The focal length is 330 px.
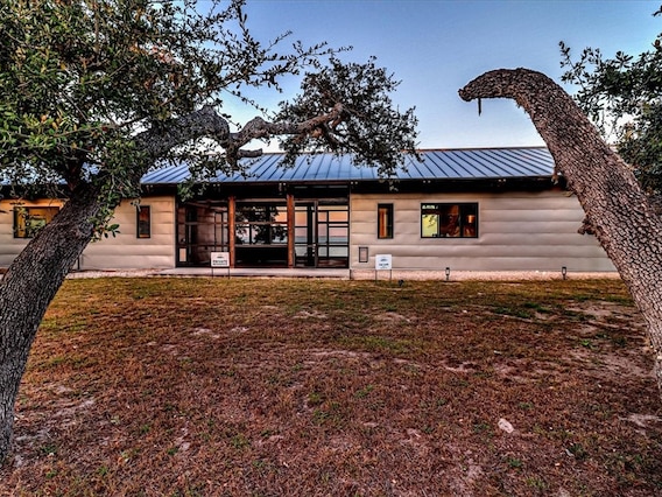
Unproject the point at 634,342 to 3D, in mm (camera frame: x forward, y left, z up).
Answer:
(4718, -4224, -1307)

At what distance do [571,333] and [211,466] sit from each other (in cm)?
537

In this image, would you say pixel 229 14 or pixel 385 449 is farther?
pixel 229 14

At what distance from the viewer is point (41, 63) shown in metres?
1.86

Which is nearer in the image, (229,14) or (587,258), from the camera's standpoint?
(229,14)

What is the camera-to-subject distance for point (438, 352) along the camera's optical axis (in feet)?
13.9

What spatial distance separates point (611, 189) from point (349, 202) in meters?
9.36

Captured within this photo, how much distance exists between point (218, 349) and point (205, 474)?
234cm

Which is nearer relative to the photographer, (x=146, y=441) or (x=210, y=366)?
(x=146, y=441)

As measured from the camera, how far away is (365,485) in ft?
6.65

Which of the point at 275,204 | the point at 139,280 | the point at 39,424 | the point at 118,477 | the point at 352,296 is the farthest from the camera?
the point at 275,204

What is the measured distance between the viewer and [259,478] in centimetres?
207

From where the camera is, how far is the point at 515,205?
11.0m

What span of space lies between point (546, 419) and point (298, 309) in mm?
4411

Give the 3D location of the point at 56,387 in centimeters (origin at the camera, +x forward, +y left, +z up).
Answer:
(327, 272, -138)

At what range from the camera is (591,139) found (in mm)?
2383

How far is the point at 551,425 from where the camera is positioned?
2686 millimetres

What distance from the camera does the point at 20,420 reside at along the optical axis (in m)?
2.69

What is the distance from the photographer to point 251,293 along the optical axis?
7.91 meters

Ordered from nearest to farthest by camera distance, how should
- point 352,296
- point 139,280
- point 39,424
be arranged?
1. point 39,424
2. point 352,296
3. point 139,280

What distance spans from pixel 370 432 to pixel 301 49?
14.1 ft

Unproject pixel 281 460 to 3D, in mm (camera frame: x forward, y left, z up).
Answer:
(2247, 335, -1425)

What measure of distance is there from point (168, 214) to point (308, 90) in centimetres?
796
